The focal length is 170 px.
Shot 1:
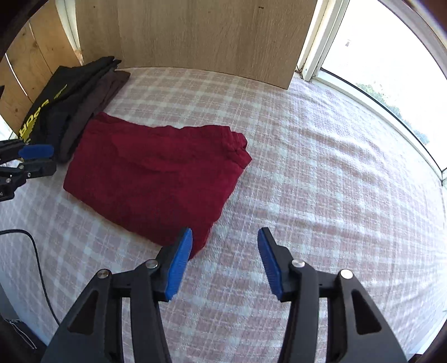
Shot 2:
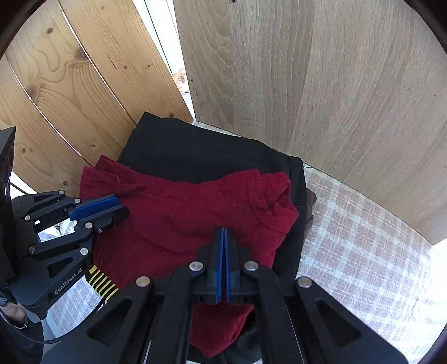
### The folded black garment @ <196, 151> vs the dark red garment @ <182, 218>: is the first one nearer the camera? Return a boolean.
False

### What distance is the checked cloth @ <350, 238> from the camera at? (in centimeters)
It's roughly 17 cm from the lens.

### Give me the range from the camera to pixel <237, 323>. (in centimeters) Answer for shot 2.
Roughly 8 cm from the viewpoint.

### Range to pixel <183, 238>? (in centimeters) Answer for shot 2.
Estimated at 13 cm.

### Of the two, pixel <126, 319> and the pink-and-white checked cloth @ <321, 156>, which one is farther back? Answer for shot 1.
The pink-and-white checked cloth @ <321, 156> is farther.

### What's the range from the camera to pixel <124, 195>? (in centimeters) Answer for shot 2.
Its depth is about 15 cm.

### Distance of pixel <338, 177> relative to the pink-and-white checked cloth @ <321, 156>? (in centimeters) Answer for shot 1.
About 4 cm.

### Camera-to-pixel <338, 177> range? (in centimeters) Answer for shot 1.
The camera is 21 cm from pixel <338, 177>.

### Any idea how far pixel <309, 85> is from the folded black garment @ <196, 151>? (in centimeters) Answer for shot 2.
That's roughly 15 cm.

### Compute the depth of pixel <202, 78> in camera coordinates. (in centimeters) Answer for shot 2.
That's 22 cm.

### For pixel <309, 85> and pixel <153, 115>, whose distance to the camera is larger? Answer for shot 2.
Pixel <153, 115>, I'd say.

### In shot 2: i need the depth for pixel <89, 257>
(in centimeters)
Looks like 8 cm.

